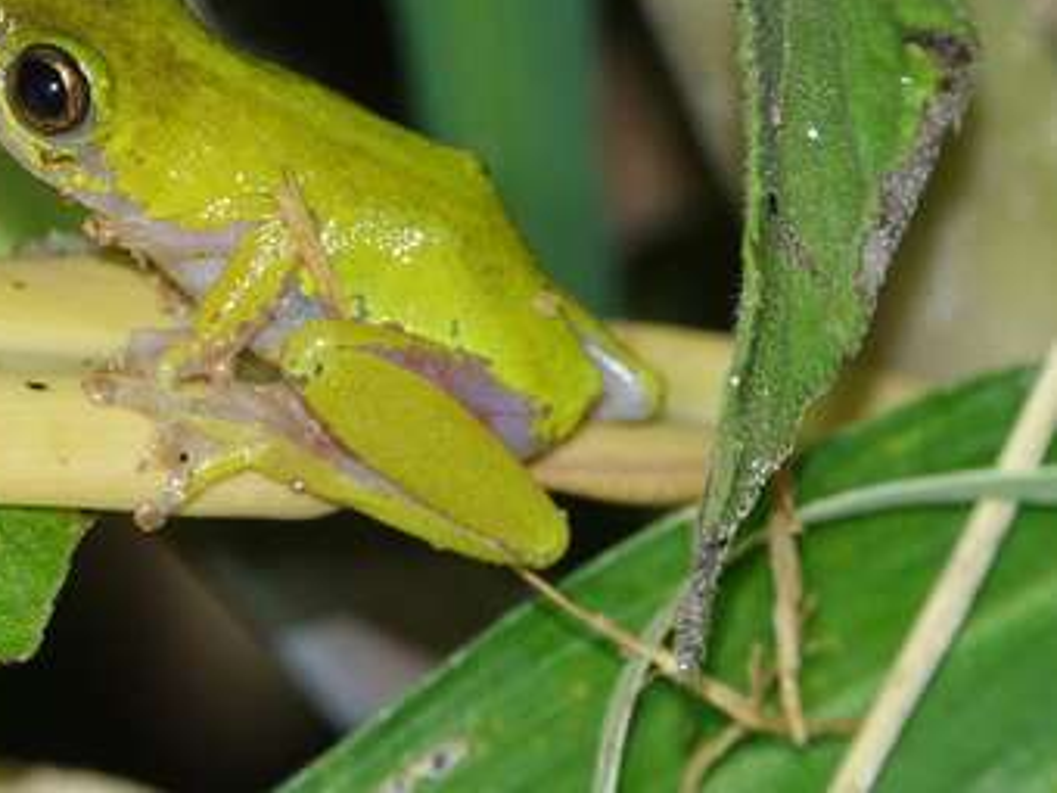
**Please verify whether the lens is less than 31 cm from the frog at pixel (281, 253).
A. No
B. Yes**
B.

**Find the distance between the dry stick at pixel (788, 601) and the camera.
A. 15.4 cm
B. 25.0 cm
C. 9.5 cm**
A.

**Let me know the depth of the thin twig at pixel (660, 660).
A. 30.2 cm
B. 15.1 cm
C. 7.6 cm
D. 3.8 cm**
B.

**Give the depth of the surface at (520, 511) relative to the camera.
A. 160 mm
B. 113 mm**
A.

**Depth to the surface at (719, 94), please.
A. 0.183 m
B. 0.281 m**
A.

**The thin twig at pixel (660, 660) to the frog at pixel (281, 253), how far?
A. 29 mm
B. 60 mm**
A.

